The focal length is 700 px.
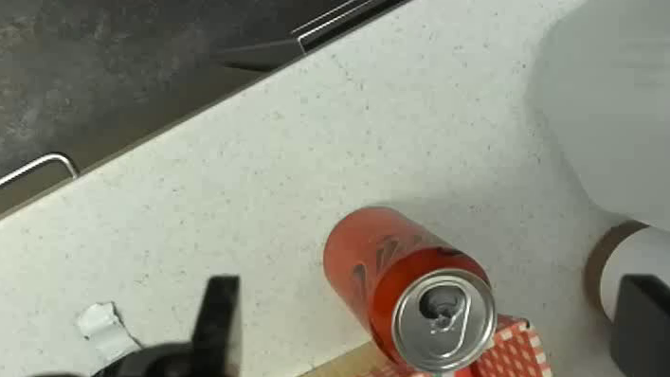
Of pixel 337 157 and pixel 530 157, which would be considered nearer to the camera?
pixel 337 157

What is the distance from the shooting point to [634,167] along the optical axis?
0.394 metres

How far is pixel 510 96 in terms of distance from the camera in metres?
0.461

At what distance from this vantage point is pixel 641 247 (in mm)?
457

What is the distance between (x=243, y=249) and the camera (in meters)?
0.436

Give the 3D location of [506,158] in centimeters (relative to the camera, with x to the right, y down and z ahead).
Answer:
(11.2, -1.9, 46.8)

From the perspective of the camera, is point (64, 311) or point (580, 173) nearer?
point (64, 311)

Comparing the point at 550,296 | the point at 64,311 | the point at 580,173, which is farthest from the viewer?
the point at 550,296

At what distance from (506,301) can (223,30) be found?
2.973 feet

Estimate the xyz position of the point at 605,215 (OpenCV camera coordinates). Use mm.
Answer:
(185, 19, 493)

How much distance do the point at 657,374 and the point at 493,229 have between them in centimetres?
33.4

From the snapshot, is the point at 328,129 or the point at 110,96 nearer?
the point at 328,129

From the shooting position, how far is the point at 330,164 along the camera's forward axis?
1.445ft

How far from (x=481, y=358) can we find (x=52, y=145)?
3.287 ft

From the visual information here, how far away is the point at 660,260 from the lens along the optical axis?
43.7 centimetres

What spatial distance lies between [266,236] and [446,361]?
0.145 meters

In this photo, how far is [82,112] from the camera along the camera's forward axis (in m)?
1.218

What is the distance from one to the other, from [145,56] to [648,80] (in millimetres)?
1014

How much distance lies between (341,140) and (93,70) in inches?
35.47

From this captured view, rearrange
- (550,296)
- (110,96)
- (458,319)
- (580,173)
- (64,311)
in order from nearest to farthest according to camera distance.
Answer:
(458,319), (64,311), (580,173), (550,296), (110,96)

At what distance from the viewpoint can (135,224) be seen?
417 mm

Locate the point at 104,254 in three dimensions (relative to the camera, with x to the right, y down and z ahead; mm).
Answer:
(-141, 40, 416)

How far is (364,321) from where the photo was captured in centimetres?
36.9
